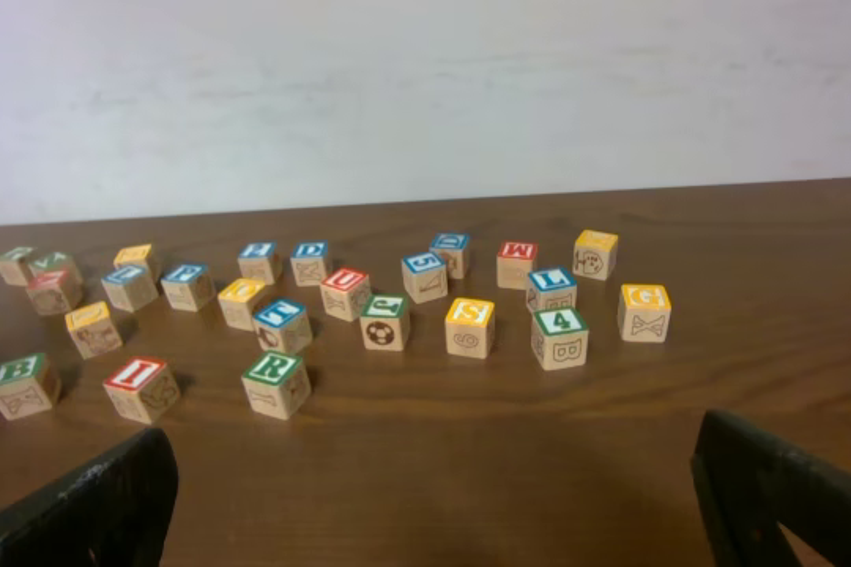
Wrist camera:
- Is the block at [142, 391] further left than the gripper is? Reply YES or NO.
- YES.
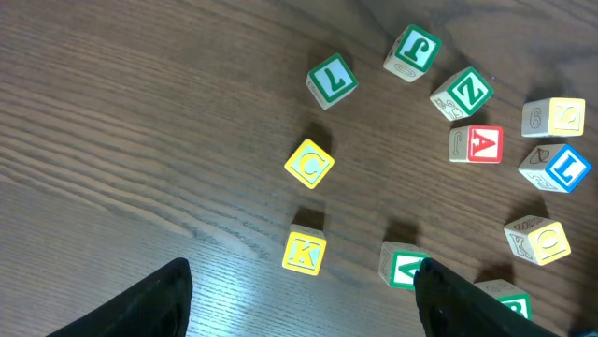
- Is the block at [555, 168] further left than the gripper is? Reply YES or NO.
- NO.
